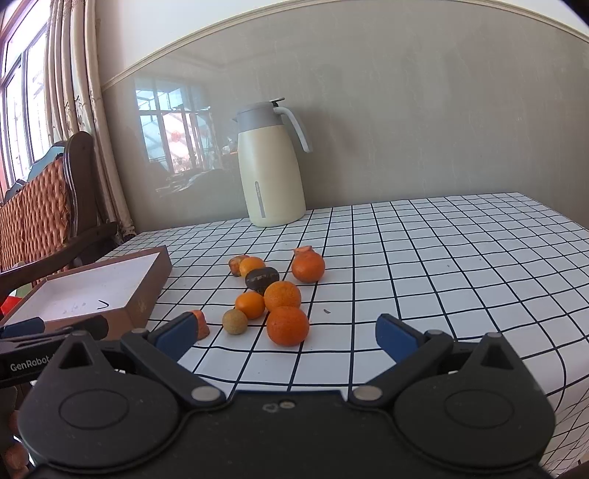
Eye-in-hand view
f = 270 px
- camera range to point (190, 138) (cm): 70
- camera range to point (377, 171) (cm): 63
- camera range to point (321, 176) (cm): 66
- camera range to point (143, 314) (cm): 31
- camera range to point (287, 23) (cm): 52
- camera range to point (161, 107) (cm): 67
